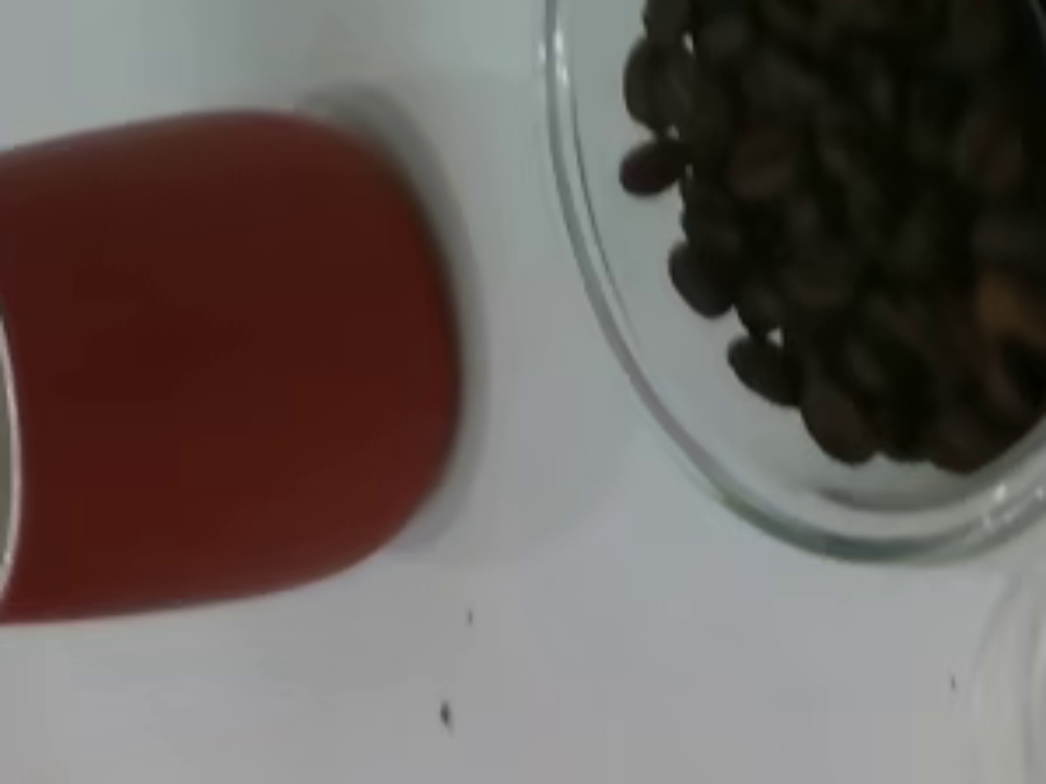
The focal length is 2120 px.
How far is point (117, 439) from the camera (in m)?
0.358
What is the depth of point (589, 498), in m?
0.381
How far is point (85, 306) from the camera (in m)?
0.360
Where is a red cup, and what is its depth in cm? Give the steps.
Position in the image: (162, 341)
Endpoints: (129, 128), (197, 600)
Apparent span = √((197 − 129)² + (600 − 128)²) = 477 px
Real span ≈ 8.8 cm
Depth = focal length × real span ÷ apparent span = 2120 × 8.8 ÷ 477 = 39.1 cm
